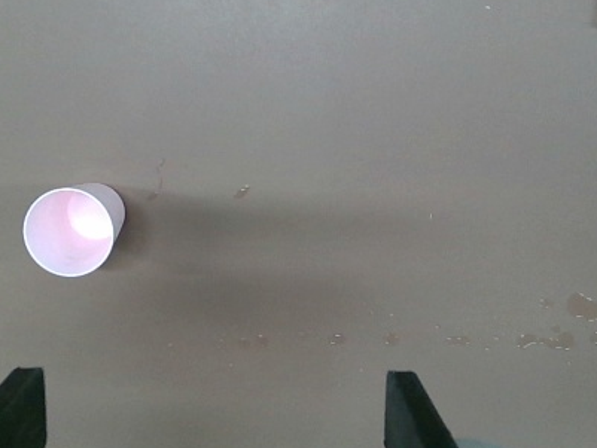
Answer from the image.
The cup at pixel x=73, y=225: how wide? approx. 7.9 cm
